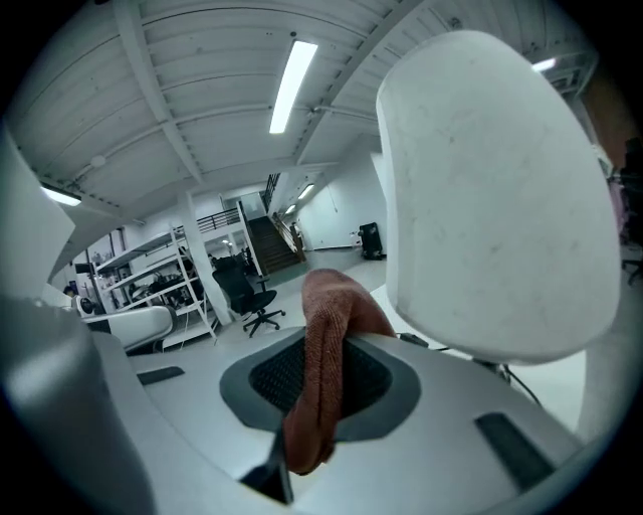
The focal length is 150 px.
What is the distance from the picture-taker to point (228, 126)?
1.532 meters

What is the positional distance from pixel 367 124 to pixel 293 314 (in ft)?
12.116

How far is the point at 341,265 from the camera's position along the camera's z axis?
3.545 m

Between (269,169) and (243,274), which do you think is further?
(269,169)

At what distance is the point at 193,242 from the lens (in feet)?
7.258

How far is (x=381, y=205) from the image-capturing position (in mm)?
3028

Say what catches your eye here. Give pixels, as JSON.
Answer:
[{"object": "cloth", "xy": [319, 372]}, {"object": "shade", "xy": [491, 200]}]

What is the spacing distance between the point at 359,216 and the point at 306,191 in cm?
188.1

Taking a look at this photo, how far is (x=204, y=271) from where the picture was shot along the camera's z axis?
227.5 centimetres

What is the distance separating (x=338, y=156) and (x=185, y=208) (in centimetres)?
350.8

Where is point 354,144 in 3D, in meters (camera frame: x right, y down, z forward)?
(0.696, -2.461, 2.960)

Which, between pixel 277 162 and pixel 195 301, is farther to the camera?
pixel 277 162

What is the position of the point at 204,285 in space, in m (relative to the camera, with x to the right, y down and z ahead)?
(-2.086, 0.557, 2.242)

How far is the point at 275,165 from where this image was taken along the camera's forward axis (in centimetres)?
287.2

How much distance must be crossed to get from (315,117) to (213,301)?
11.543 ft

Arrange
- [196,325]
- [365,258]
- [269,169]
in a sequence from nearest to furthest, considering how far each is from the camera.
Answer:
[196,325] < [269,169] < [365,258]

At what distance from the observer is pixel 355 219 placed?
12.635ft

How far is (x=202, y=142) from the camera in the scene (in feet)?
5.144
